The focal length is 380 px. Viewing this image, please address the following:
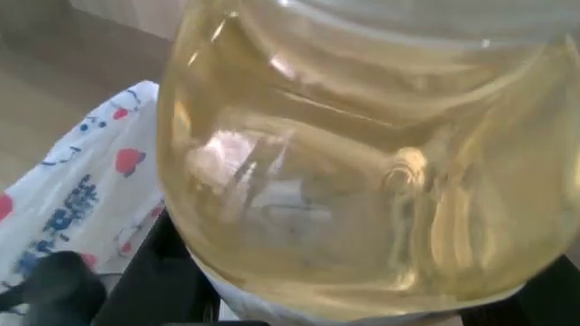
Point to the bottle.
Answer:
(375, 150)

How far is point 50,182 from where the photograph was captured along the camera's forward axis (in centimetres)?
29.0

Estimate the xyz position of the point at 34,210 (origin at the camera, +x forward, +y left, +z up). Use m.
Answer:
(0.278, 0.185, -0.034)

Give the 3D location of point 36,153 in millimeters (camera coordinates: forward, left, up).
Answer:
(466, 308, 11)

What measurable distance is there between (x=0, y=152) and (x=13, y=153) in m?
0.017

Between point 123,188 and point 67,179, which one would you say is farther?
point 123,188

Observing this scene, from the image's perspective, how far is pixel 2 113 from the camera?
52.5cm

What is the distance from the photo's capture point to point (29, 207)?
0.277m

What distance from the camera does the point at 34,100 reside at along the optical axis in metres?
0.552

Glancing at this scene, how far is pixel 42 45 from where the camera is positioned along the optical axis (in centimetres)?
68.1

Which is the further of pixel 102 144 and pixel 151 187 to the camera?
pixel 151 187

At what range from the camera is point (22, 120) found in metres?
0.515

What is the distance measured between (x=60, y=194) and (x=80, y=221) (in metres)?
0.035

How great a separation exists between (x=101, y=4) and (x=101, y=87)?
0.225m

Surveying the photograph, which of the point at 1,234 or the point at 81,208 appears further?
the point at 81,208

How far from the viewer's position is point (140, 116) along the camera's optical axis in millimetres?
356

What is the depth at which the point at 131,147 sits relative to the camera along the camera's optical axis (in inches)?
14.19

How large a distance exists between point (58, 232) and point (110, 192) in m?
0.064
